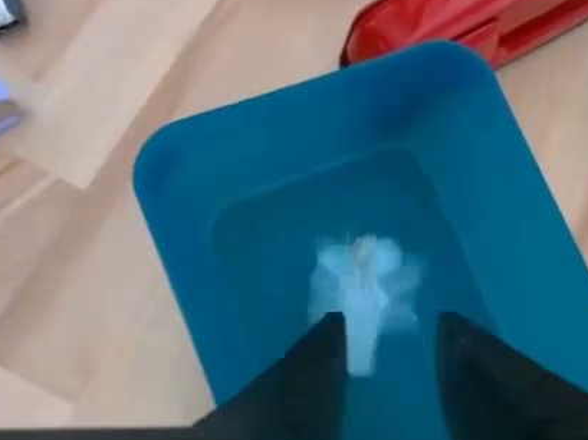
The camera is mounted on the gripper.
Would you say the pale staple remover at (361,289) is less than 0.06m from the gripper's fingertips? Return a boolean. False
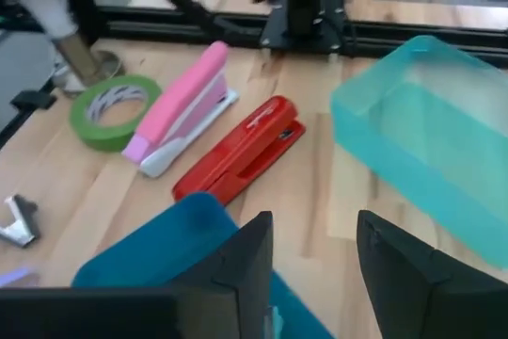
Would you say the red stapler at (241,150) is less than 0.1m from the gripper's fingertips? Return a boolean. False
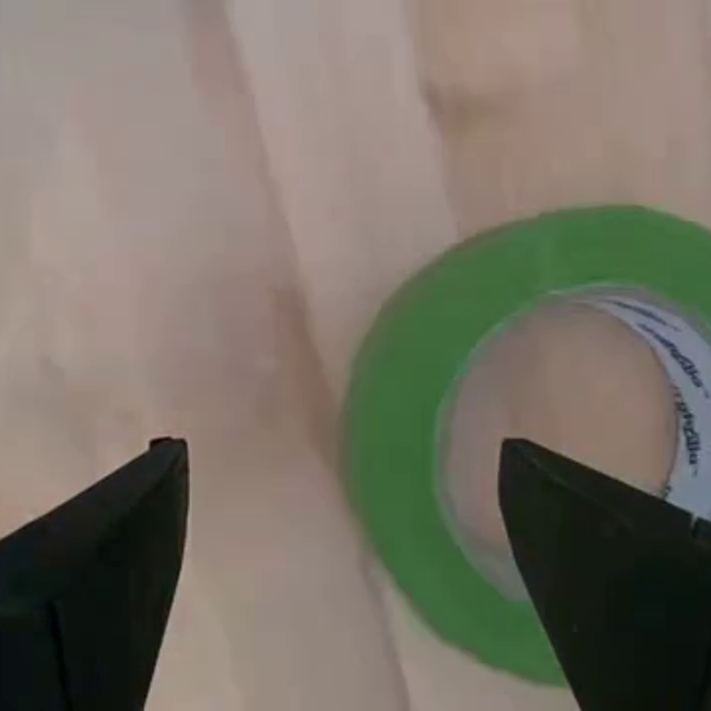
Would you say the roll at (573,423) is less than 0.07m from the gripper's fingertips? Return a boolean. False
